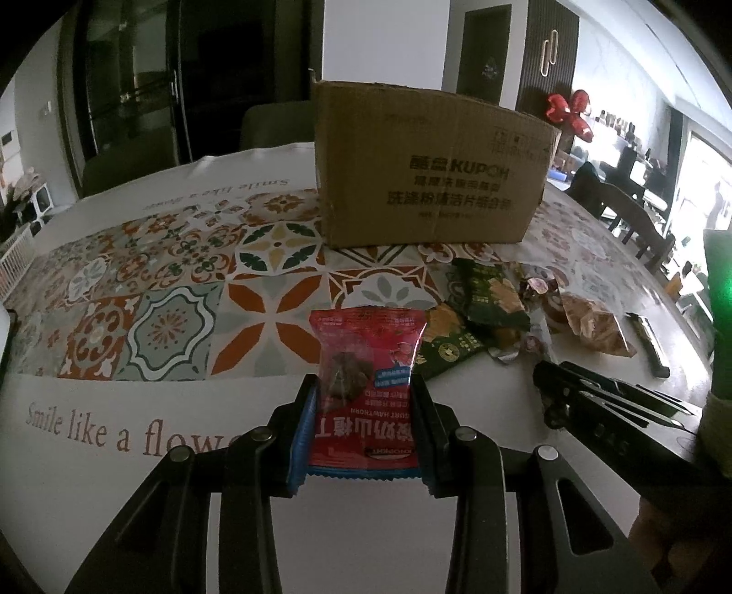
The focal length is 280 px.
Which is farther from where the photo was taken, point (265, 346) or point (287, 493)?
point (265, 346)

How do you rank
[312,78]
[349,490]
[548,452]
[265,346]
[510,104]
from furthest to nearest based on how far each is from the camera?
[510,104], [312,78], [265,346], [349,490], [548,452]

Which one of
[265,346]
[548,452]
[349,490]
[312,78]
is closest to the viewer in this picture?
[548,452]

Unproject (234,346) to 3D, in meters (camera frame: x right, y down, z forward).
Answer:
(-0.089, 0.025, 0.181)

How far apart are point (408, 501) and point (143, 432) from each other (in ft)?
0.545

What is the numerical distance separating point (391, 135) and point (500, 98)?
286.6 centimetres

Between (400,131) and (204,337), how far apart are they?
0.701 ft

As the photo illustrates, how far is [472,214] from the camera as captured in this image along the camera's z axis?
0.827ft

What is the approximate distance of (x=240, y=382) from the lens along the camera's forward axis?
16.2 cm

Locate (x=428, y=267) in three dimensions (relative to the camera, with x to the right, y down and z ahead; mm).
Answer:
(60, -39, 250)

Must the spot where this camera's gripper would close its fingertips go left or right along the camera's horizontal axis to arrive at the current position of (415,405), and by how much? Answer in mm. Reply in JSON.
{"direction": "right", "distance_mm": 19}

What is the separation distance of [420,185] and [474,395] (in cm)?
17.2

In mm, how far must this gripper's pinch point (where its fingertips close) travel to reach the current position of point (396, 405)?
30

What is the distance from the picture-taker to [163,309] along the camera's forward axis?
0.656 feet

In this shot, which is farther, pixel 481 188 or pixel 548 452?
pixel 481 188

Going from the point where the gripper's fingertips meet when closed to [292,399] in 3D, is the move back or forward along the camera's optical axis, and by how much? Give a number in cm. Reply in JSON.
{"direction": "forward", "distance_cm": 2.8}

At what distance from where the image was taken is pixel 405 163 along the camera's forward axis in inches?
7.97

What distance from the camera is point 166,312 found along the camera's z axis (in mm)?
198

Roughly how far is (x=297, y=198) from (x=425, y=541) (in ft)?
1.227

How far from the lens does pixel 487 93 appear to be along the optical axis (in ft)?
6.728

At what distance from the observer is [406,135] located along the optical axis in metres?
0.184

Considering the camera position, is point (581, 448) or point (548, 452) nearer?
point (548, 452)

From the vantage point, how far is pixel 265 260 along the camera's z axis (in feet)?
0.813

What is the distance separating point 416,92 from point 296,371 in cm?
21.4

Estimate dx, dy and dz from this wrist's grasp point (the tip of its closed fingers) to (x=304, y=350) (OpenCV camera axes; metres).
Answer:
(-0.038, -0.008, 0.053)

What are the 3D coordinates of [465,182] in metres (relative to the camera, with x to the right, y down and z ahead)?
(0.092, -0.115, 0.222)

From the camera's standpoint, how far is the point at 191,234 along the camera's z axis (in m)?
0.283
